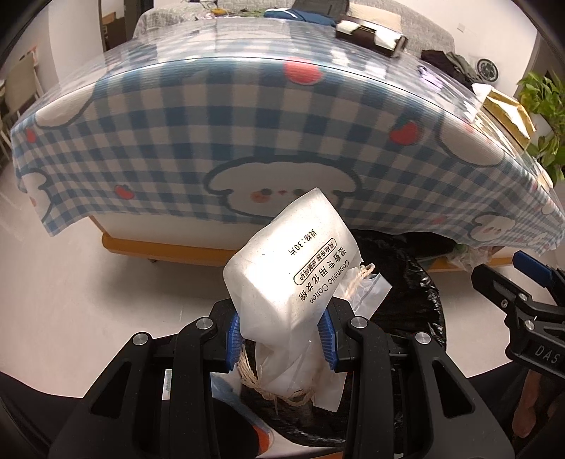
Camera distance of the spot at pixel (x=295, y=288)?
Roughly 8.3 cm
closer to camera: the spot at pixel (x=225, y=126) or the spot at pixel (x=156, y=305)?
The spot at pixel (x=225, y=126)
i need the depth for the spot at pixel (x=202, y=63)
Roughly 8.8 cm
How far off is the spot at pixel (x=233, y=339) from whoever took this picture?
Roughly 7.3 cm
